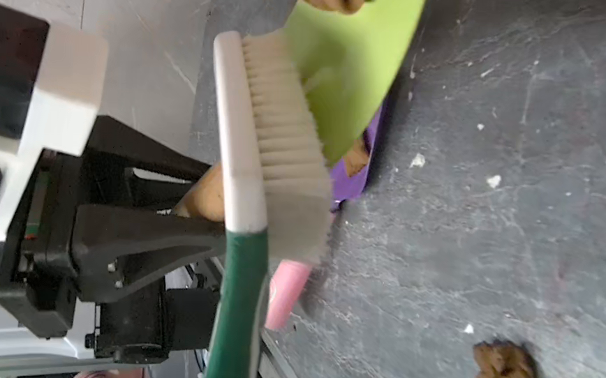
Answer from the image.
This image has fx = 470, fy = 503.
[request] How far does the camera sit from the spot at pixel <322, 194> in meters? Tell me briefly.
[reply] Looks like 0.120 m.
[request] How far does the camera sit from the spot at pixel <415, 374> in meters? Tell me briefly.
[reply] Looks like 0.297 m.
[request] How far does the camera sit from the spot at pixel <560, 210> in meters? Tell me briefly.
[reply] Looks like 0.227 m.
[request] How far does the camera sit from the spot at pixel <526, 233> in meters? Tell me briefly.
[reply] Looks like 0.240 m.
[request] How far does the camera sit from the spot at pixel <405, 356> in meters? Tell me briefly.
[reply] Looks like 0.304 m.
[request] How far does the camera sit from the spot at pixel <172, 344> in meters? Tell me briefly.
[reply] Looks like 0.505 m.
